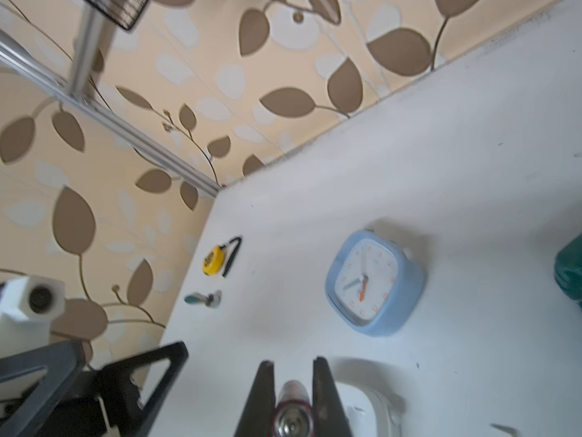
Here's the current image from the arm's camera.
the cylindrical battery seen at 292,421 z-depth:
77 millimetres
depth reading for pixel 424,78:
422 millimetres
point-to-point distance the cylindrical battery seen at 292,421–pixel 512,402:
212 millimetres
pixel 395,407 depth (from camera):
248 millimetres
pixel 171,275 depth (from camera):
776 millimetres
